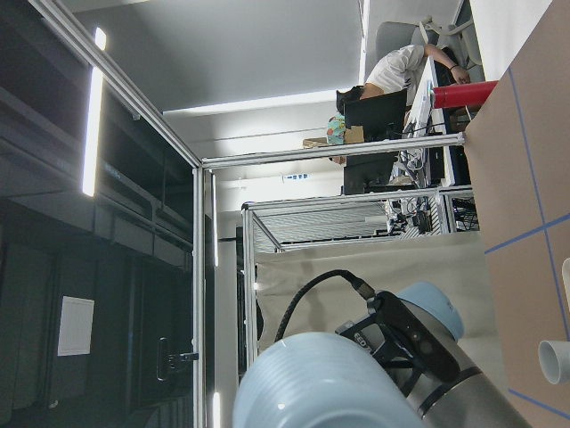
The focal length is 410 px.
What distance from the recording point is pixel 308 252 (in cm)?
193.6

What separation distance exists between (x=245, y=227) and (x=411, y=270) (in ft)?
2.691

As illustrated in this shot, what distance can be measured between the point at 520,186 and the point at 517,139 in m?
0.114

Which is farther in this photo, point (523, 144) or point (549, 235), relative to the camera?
point (523, 144)

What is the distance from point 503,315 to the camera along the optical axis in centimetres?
117.0

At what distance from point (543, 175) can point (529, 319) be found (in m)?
0.367

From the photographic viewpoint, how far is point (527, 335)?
40.38 inches

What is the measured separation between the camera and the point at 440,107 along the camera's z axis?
4.152 ft

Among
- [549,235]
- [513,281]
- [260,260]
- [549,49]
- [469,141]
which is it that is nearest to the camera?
[549,49]

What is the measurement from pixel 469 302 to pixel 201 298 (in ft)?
3.804

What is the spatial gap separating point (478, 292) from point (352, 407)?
69.65 inches

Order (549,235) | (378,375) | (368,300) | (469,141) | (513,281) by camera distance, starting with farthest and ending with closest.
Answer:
(469,141) → (513,281) → (549,235) → (368,300) → (378,375)

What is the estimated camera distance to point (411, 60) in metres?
2.573

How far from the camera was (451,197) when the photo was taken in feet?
6.381

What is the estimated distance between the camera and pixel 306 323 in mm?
1876

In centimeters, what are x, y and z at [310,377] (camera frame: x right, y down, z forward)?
(1.4, 9.6, 24.1)

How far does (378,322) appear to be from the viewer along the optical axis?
0.384 m

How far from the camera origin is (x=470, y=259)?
1.816m

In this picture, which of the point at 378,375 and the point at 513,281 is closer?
the point at 378,375

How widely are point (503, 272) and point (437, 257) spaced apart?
698 mm

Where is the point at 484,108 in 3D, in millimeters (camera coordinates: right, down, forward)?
(568, -299, 1180)

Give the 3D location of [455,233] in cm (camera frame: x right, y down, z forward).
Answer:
(76.9, 9.3, 186.8)
